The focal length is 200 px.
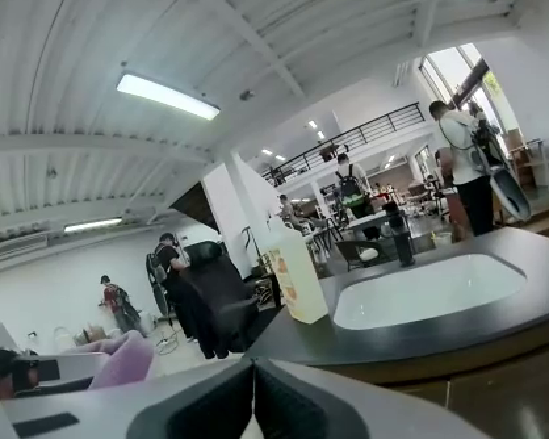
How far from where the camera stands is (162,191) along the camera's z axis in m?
4.28

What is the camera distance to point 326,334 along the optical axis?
37.1cm

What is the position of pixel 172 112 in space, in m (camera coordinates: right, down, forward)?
(-1.276, -1.455, 2.336)

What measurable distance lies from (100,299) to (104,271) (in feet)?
2.20

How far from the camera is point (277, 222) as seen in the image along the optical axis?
1.622ft

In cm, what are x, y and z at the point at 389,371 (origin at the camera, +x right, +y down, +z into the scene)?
(19.2, 22.8, 23.5)

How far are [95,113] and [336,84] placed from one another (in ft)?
10.15

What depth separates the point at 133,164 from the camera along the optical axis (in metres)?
2.86

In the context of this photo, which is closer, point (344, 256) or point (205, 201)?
point (344, 256)

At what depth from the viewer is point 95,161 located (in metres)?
2.23

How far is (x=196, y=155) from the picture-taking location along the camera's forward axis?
10.910 feet

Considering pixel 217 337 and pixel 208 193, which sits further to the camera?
pixel 208 193

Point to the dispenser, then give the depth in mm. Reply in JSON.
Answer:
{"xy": [300, 271], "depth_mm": 446}

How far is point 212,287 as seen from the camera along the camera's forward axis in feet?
4.06

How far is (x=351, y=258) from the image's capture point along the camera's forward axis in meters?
2.18

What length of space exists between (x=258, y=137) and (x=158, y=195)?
2.67 meters

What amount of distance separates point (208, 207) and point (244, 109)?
100.92 inches

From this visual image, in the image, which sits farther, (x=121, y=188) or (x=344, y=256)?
(x=121, y=188)
